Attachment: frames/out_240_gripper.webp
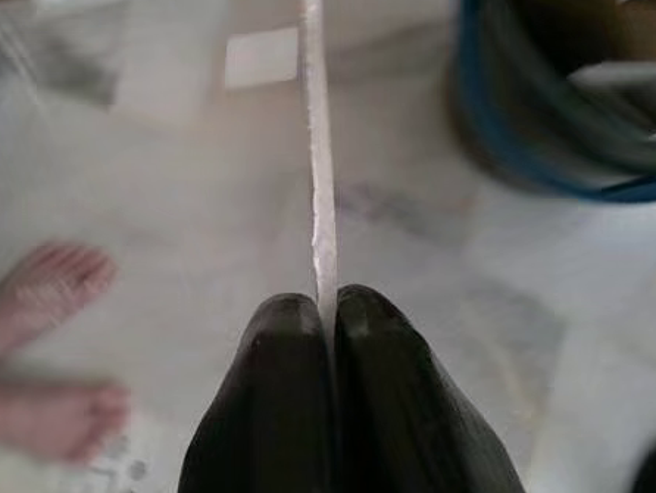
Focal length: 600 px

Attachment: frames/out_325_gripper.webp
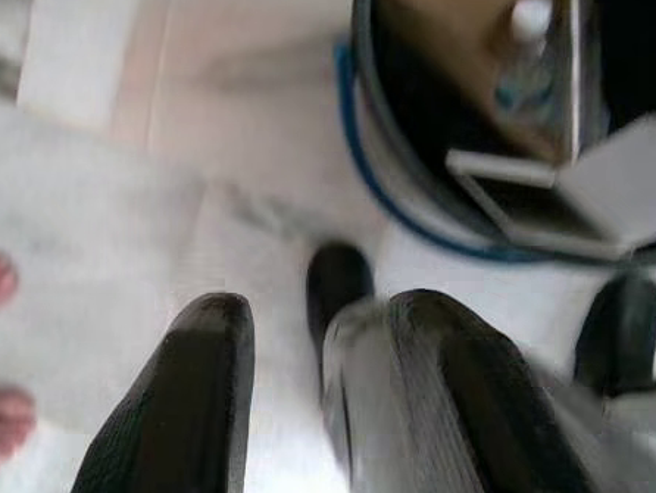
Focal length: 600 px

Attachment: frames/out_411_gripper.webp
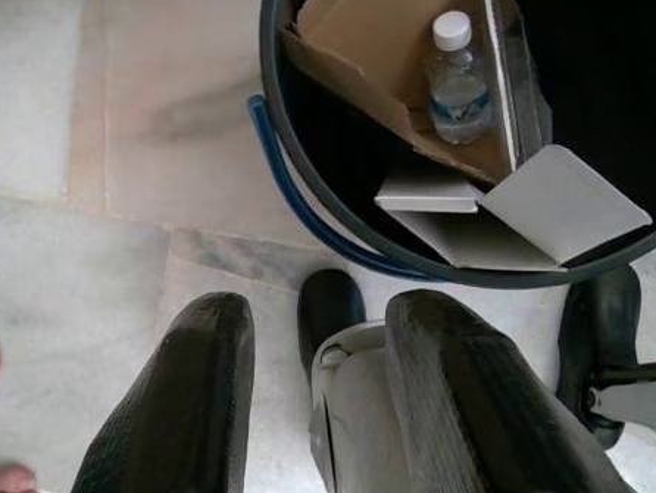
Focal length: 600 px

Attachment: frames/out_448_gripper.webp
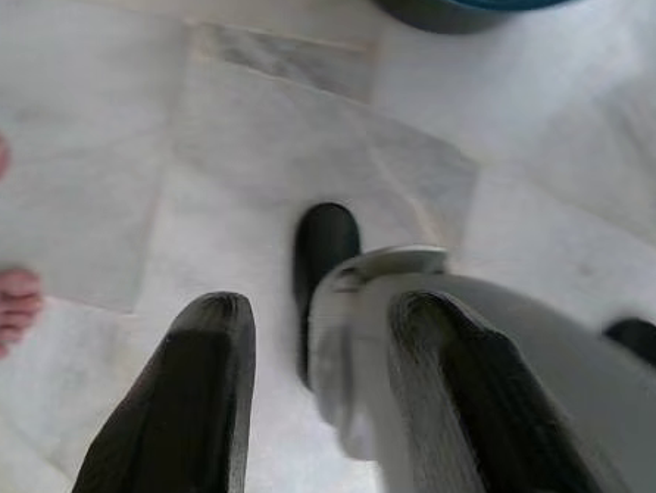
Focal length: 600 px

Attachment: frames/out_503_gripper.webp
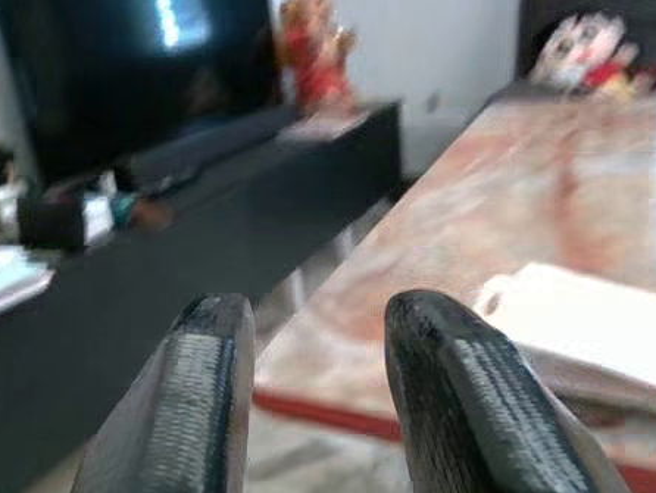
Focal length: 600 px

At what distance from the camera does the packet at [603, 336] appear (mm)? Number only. 282
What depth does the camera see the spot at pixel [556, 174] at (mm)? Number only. 616
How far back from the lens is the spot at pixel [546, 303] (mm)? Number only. 317
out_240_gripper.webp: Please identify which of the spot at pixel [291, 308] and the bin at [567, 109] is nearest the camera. spot at pixel [291, 308]
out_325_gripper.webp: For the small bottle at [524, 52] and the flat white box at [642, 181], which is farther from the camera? small bottle
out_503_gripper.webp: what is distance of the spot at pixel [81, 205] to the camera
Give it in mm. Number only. 993
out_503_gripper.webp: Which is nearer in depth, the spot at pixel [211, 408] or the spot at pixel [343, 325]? spot at pixel [211, 408]
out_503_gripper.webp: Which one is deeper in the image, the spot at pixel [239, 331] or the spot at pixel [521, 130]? spot at pixel [521, 130]
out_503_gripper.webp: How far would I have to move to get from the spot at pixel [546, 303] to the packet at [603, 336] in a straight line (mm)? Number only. 39
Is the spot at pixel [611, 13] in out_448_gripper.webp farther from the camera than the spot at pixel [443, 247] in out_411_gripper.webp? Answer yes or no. yes
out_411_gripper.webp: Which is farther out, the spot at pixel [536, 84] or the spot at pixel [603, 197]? spot at pixel [536, 84]
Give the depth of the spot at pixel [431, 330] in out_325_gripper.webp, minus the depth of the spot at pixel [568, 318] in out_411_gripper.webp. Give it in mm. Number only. -561
